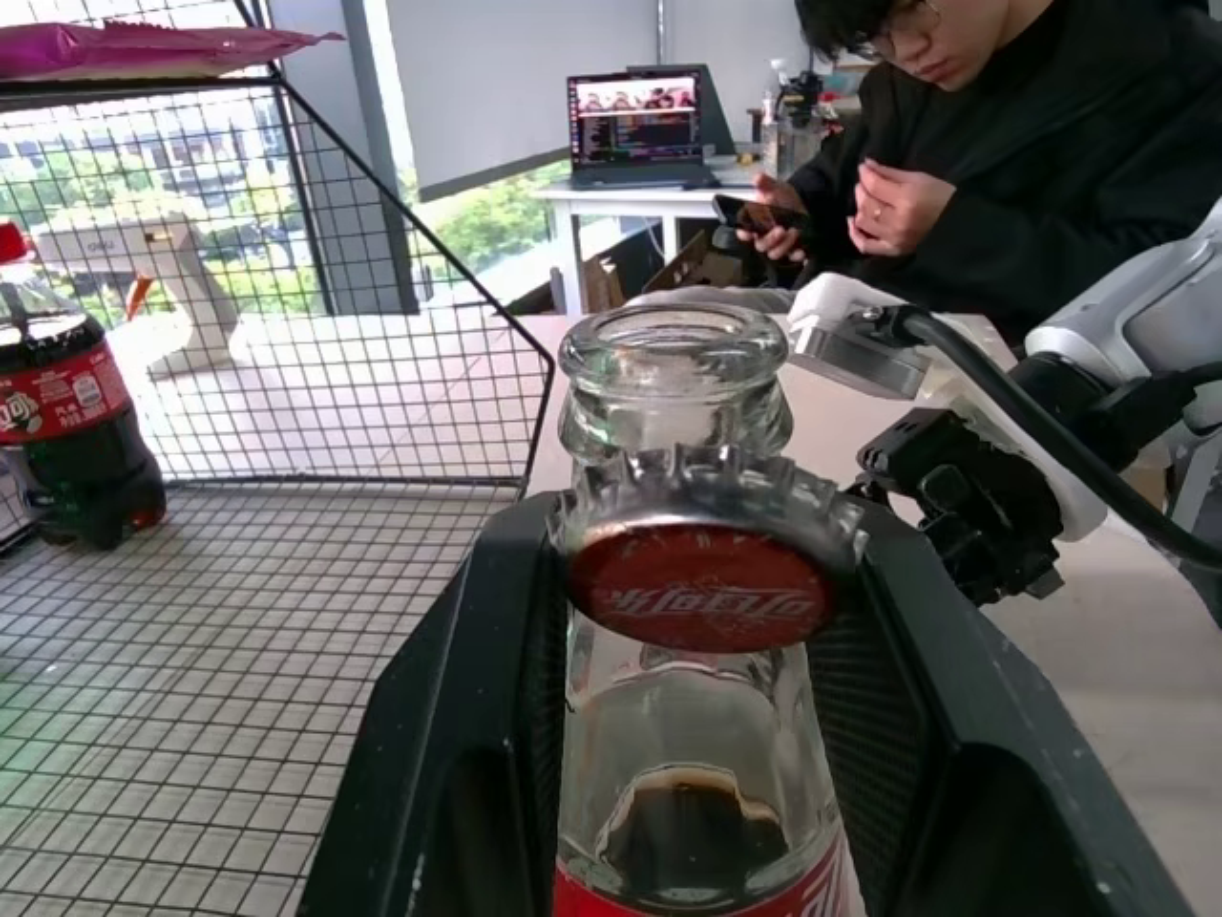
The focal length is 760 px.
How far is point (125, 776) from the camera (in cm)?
23.8
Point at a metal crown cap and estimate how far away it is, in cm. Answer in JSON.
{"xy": [718, 549], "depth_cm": 7.2}
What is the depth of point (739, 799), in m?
0.099
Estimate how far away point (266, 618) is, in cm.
30.3
